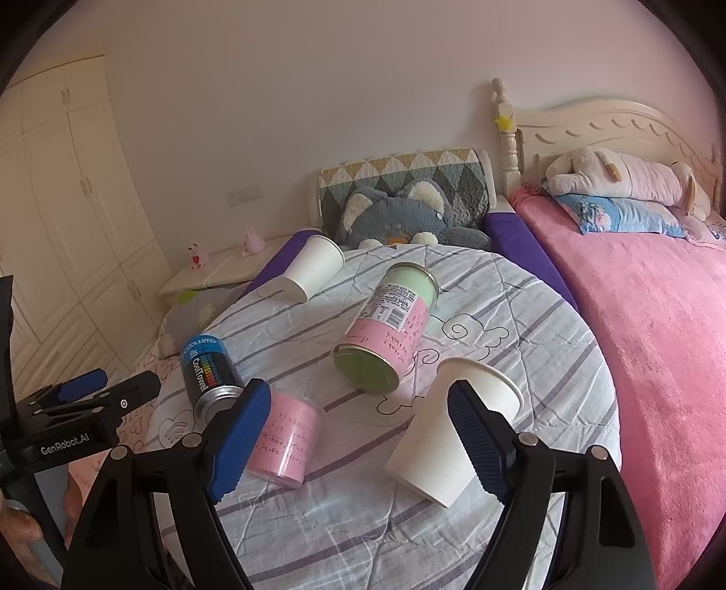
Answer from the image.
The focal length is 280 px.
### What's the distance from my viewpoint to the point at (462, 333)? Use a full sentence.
Relative to the camera, the point at (462, 333) sits at a depth of 0.291 meters.

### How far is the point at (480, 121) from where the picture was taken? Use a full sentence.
The point at (480, 121) appears at a camera distance of 0.894 meters.

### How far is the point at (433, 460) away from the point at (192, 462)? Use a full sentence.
Measured in 3D, the distance from the point at (433, 460) to the point at (192, 462) is 0.130 meters.

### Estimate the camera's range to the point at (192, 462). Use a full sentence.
Seen from the camera, the point at (192, 462) lies at a depth of 0.062 meters.

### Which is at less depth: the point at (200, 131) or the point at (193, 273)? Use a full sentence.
Comparing the point at (200, 131) with the point at (193, 273), the nearer to the camera is the point at (200, 131).

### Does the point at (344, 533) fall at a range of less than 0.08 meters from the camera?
No.

